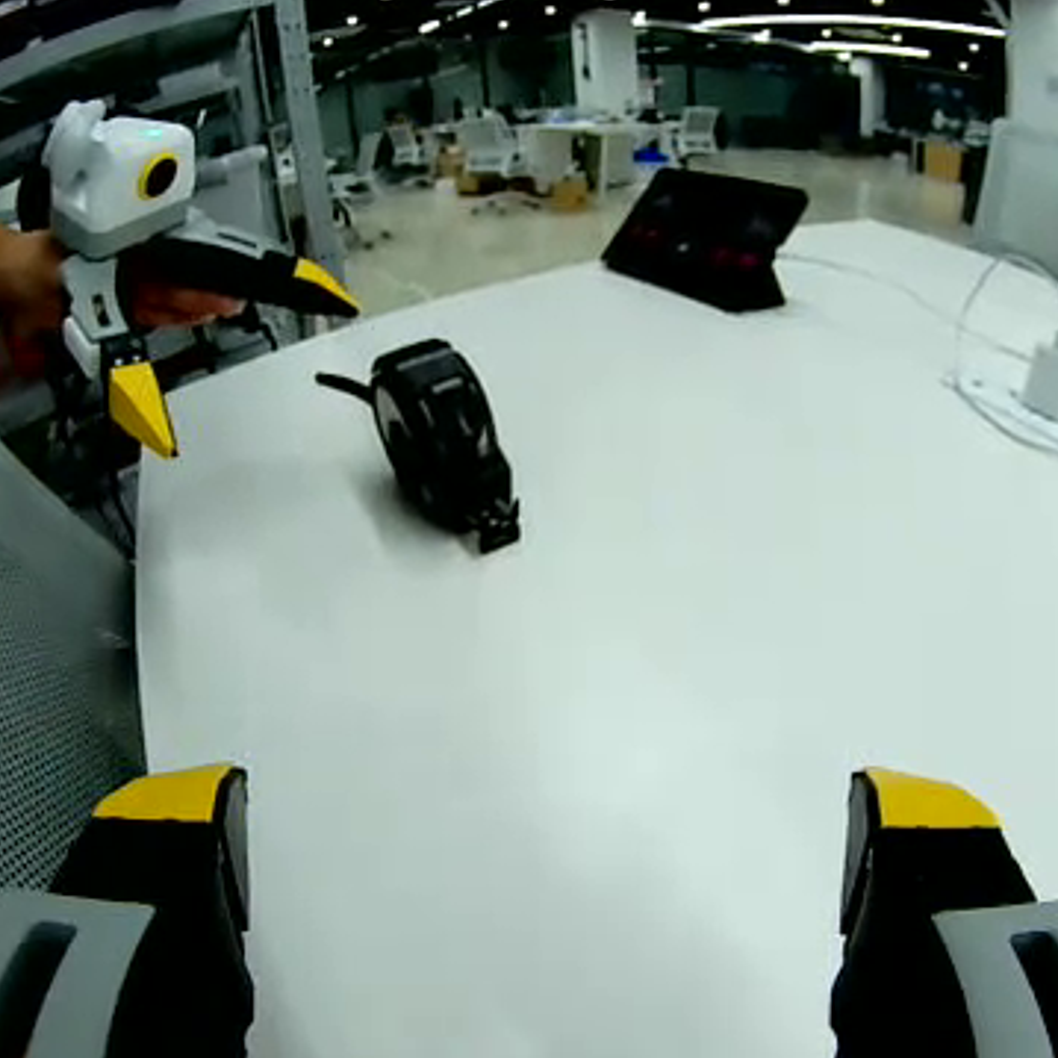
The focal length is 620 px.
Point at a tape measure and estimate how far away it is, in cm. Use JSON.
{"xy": [446, 434], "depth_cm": 29.5}
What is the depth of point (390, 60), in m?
4.742
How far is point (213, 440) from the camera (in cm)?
43.1
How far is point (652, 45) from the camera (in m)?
4.773
